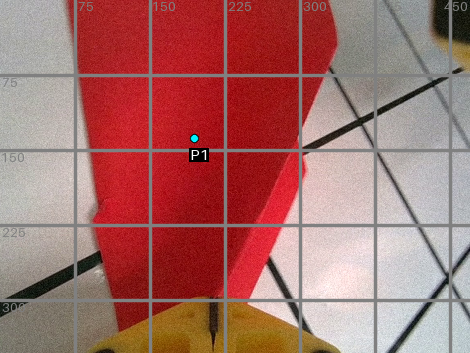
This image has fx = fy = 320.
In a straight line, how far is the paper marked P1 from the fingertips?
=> 2.6 inches
